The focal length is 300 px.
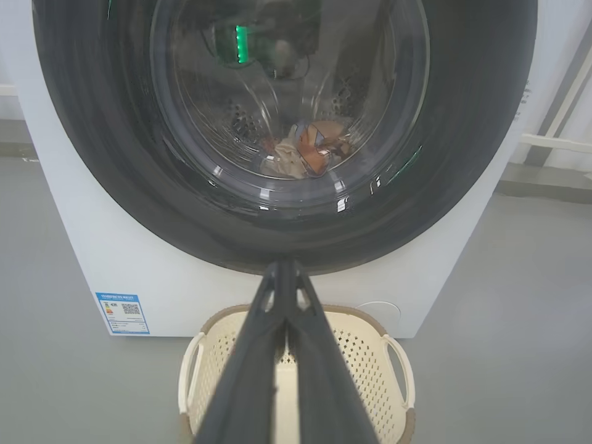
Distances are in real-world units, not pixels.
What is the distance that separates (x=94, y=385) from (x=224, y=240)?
352mm

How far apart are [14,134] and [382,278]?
136.1 centimetres

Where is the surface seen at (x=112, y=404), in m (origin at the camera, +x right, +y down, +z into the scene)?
(-0.288, 0.288, 0.447)

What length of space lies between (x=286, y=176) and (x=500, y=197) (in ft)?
4.005

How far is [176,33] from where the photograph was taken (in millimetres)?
314

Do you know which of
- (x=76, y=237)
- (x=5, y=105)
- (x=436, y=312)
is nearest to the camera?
(x=76, y=237)

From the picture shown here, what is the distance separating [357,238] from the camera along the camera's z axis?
400 millimetres

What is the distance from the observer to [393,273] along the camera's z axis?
0.483 metres

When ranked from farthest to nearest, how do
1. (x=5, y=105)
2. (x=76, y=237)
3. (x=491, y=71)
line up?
(x=5, y=105) → (x=76, y=237) → (x=491, y=71)

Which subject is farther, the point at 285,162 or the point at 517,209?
the point at 517,209

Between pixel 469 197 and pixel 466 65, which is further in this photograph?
pixel 469 197

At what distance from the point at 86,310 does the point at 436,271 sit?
26.55 inches

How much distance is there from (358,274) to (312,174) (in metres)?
0.175

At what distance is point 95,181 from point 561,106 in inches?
67.01

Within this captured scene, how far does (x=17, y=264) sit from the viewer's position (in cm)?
67.5

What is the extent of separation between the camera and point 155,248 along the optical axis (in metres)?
0.427

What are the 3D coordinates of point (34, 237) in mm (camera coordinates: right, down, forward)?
(-680, 39, 757)

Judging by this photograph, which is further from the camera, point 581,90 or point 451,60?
point 581,90

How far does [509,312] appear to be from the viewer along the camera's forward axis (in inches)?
27.91

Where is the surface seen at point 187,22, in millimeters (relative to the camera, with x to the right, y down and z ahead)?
(-111, -205, 311)

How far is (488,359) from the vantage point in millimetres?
590

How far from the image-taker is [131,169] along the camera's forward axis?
1.110 feet

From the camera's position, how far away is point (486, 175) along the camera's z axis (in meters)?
0.399
